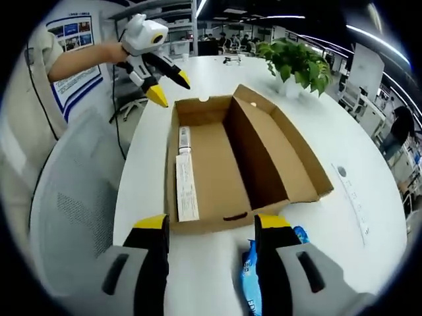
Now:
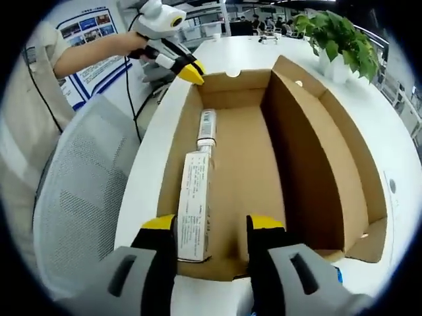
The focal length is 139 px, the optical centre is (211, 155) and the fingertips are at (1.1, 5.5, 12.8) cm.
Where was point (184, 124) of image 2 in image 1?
[173, 136]
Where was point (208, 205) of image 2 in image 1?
[195, 186]
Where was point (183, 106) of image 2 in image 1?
[171, 122]
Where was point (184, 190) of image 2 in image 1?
[179, 178]
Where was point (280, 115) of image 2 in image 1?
[238, 129]
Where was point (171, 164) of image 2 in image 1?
[168, 161]
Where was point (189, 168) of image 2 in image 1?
[180, 164]
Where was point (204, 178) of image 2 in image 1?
[190, 170]
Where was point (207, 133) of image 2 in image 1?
[185, 143]
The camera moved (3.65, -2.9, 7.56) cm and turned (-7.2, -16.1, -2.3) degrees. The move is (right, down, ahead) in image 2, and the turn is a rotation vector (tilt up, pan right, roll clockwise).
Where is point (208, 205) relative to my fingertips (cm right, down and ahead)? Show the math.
In image 1: (195, 186)
Lens distortion: small
Without the rotation = (195, 186) rotated by (7.2, 16.1, 2.3) degrees = (233, 168)
Parallax in y = 168 - 205 = -37 px
Pixels from centre = 168 - 155 = 13 px
Depth = (focal length × move down - pixels from centre × move ahead) / parallax = (139 × (-2.9) - 13 × 7.56) / (-37) = (-403.1 - 98.28) / (-37) = -501.38 / (-37) = 13.6 cm
Right of the camera ≈ -0.3 cm
Down from the camera ≈ 5.1 cm
From the fingertips = (right, down, depth) - fingertips = (-0.3, 5.1, 13.6) - (1.1, 5.5, 12.8) = (-1.4, -0.4, 0.8) cm
Between the fingers? maybe
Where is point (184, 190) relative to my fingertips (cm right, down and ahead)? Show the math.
In image 1: (179, 178)
Lens distortion: small
Without the rotation = (179, 178) rotated by (7.2, 16.1, 2.3) degrees = (218, 159)
Parallax in x = 218 - 184 = 34 px
Pixels from centre = 218 - 211 = 7 px
Depth = (focal length × move right - pixels from centre × move ahead) / parallax = (139 × 3.65 - 7 × 7.56) / 34 = (507.35 - 52.92) / 34 = 454.43 / 34 = 13.4 cm
Right of the camera ≈ -2.7 cm
Down from the camera ≈ 3.5 cm
From the fingertips = (right, down, depth) - fingertips = (-2.7, 3.5, 13.4) - (1.1, 5.5, 12.8) = (-3.8, -2.0, 0.6) cm
Between the fingers? no
